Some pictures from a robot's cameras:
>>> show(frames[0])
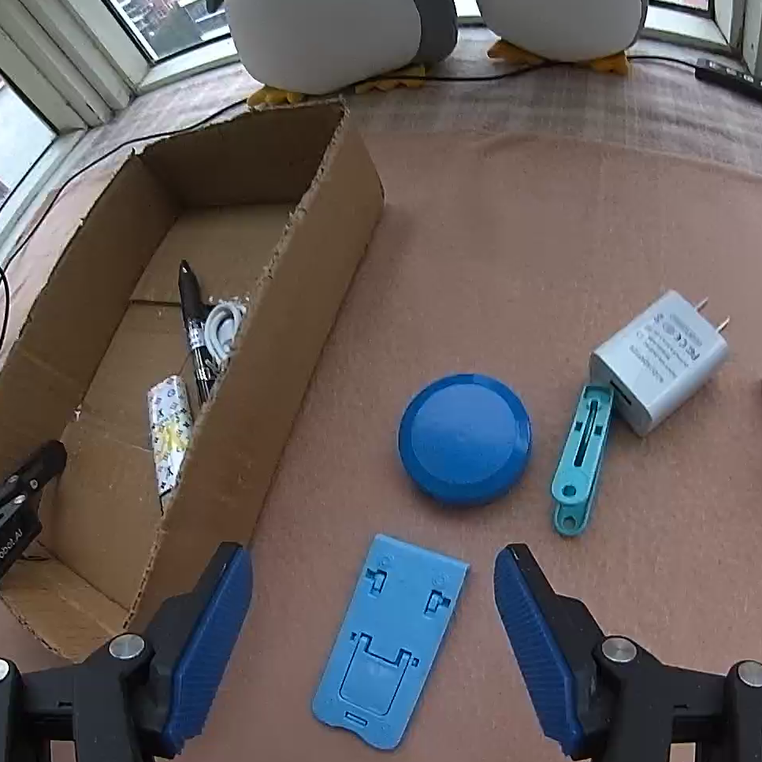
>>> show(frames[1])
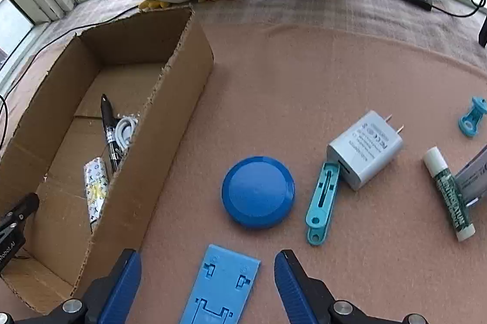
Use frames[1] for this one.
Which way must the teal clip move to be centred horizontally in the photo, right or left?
left
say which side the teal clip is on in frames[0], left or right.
right
